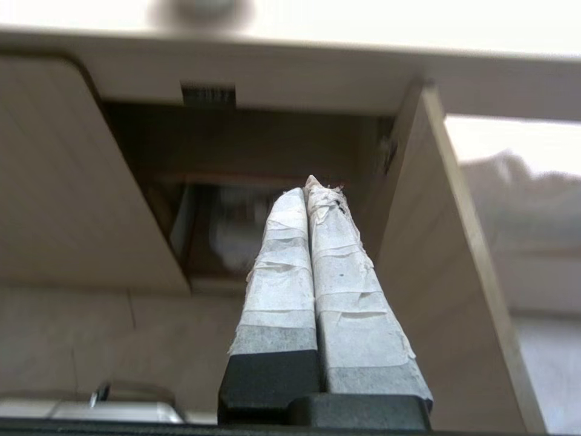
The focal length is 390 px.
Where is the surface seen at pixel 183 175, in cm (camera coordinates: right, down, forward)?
(-22.4, -8.9, 81.4)

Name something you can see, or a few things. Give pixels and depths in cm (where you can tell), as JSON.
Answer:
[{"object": "swung-out door", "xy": [443, 254], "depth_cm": 38.2}, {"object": "dish", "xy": [200, 8]}]

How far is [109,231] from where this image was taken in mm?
803

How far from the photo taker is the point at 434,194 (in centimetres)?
39.6

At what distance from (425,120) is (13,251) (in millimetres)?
998

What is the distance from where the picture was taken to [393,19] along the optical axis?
16.71 inches

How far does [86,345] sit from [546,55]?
4.064ft

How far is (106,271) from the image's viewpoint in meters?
1.03

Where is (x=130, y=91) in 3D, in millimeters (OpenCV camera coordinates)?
(-199, -157, 479)

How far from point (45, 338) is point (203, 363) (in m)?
0.48

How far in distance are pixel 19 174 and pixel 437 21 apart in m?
0.65

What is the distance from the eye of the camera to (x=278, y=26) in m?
0.41

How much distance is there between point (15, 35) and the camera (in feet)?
1.30

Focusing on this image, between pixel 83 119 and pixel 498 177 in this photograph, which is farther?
pixel 498 177

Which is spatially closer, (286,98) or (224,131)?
(286,98)

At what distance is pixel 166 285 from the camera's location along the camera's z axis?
43.34 inches

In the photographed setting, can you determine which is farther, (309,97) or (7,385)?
(7,385)

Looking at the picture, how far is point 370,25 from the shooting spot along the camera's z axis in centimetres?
41.6
